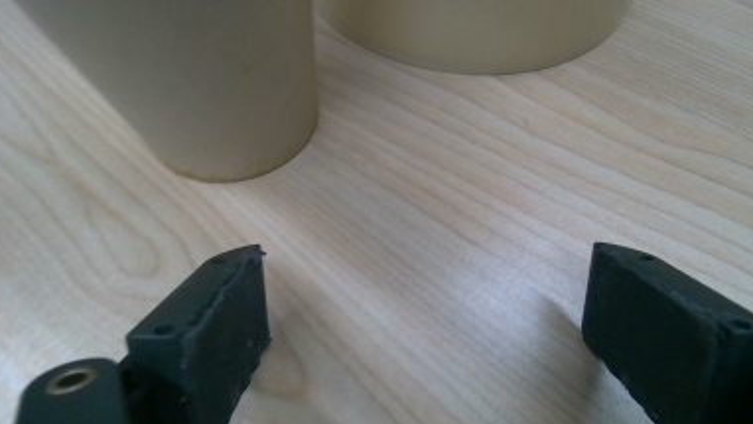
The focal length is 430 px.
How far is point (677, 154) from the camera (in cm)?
13.2
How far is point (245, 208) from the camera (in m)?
0.120
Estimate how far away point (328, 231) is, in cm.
11.7
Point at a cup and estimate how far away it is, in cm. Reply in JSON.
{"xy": [470, 36], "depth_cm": 13.6}
